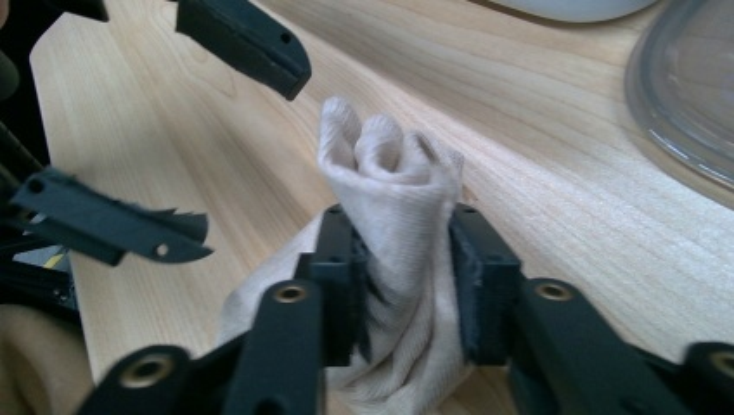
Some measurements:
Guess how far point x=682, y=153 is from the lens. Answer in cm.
9.8 centimeters
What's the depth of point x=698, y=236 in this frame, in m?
0.091 meters
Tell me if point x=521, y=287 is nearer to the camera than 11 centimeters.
yes
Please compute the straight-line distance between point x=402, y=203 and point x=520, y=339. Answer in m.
0.033 meters
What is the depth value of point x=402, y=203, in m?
0.077 meters
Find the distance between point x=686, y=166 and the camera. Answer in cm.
9.8 centimeters
